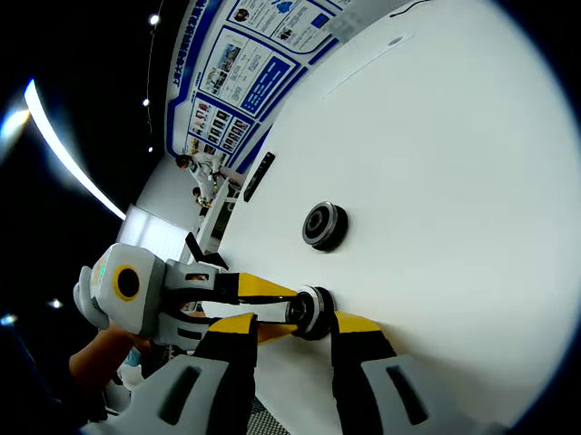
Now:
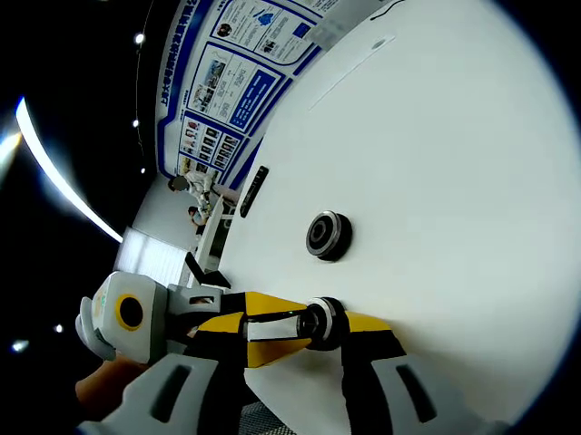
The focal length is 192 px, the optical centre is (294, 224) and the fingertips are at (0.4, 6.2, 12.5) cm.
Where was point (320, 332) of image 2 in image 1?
[306, 320]
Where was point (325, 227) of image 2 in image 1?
[321, 217]
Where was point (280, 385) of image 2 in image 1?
[265, 369]
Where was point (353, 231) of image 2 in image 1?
[349, 224]
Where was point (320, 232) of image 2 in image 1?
[316, 222]
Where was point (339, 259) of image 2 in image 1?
[332, 250]
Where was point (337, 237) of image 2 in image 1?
[332, 228]
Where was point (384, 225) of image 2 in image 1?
[379, 220]
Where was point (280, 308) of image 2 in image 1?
[271, 292]
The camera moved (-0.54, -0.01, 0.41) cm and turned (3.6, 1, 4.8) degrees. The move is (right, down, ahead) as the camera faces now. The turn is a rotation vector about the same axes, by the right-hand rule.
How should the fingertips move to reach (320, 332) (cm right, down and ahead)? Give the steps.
Match in image 1: (306, 320)
Lens distortion: too large to triangulate
Depth by eye ≈ 11.7 cm
Right of the camera ≈ 1.8 cm
Down from the camera ≈ 7.4 cm
Offset = (right, down, depth) - fingertips = (1.8, 7.4, 11.7) - (0.4, 6.2, 12.5) = (1.4, 1.2, -0.8) cm
Between the fingers? maybe
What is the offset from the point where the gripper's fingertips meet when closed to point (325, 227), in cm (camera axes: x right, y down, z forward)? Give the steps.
Match in image 1: (321, 217)
Lens distortion: small
Without the rotation = (321, 217) rotated by (-3.6, -1, -4.8) degrees = (317, 227)
Shift in x = 317 - 325 = -8 px, too small to triangulate
Depth by eye ≈ 15.9 cm
Right of the camera = (x - centre x) * depth / focal length = (325 - 294) * 15.9 / 192 = 2.6 cm
Down from the camera = (y - centre y) * depth / focal length = (227 - 224) * 15.9 / 192 = 0.2 cm
Offset = (right, down, depth) - fingertips = (2.6, 0.2, 15.9) - (0.4, 6.2, 12.5) = (2.2, -6.0, 3.4) cm
Between the fingers? no
